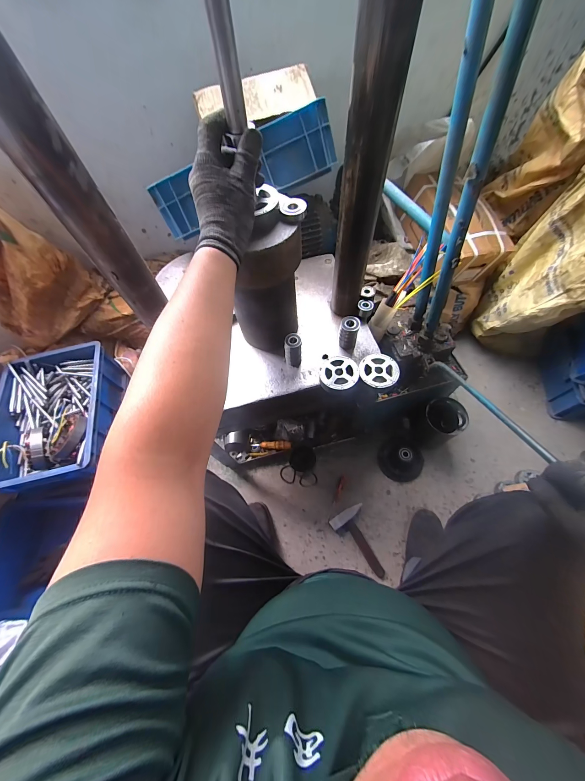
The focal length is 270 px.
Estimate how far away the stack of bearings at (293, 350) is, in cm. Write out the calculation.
Endpoints: (293, 333), (293, 368)
Real size ≈ 7.2 cm
Size in the image = 368 - 333 = 35 px
Distance from the camera = focal length * real size / size in the image = 270 * 7.2 / 35 = 55.5 cm
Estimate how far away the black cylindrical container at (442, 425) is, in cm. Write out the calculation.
Endpoints: (419, 422), (468, 422)
Real size ≈ 15.5 cm
Size in the image = 468 - 419 = 49 px
Distance from the camera = focal length * real size / size in the image = 270 * 15.5 / 49 = 85.4 cm
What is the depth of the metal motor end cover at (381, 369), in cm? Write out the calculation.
Endpoints: (358, 371), (399, 371)
Real size ≈ 8.2 cm
Size in the image = 399 - 358 = 41 px
Distance from the camera = focal length * real size / size in the image = 270 * 8.2 / 41 = 54.0 cm
